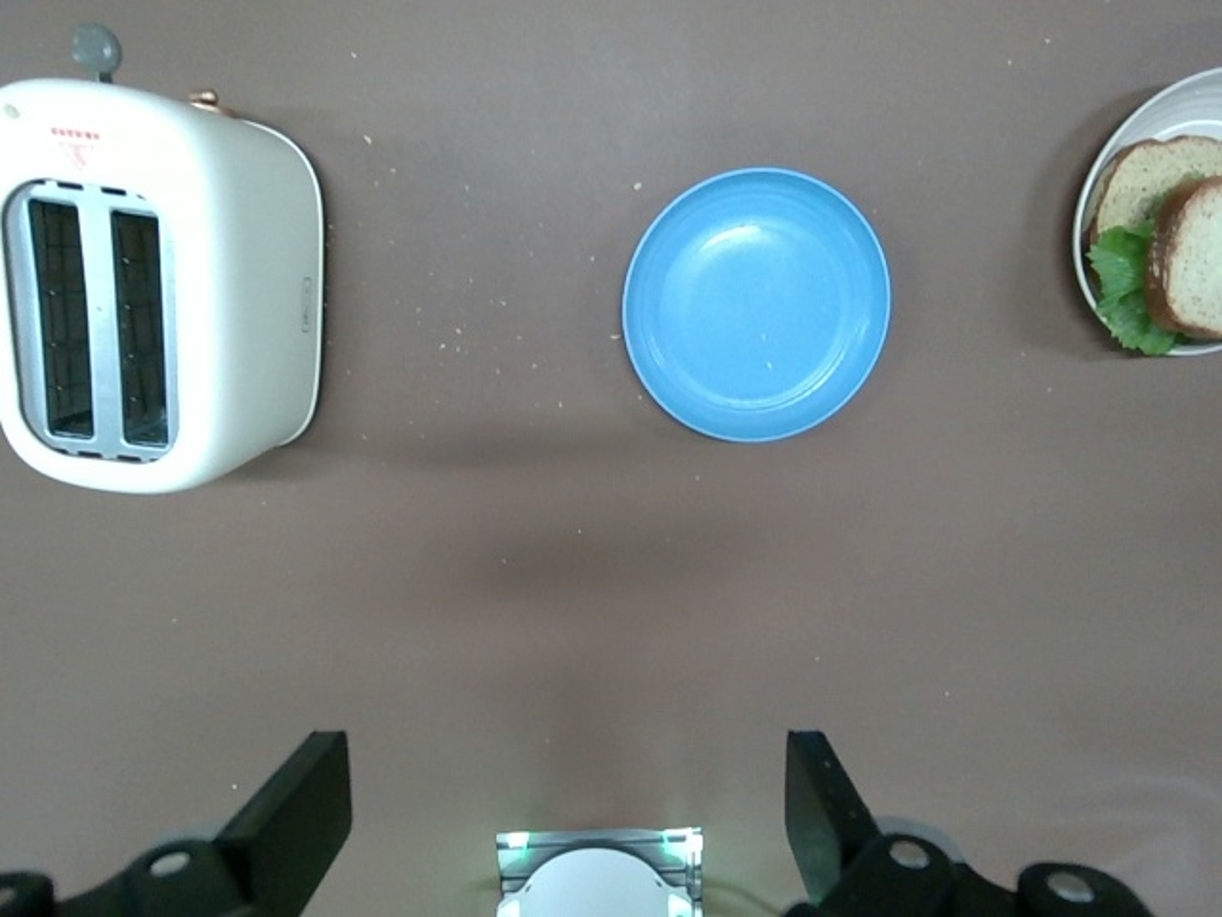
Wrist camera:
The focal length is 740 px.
With x increasing rightward, is the step dx from the image centre to the white toaster positive? Answer: no
If this photo were placed immediately to the right of another photo, would the white toaster be closer to the join than to this photo's outer edge? Answer: yes
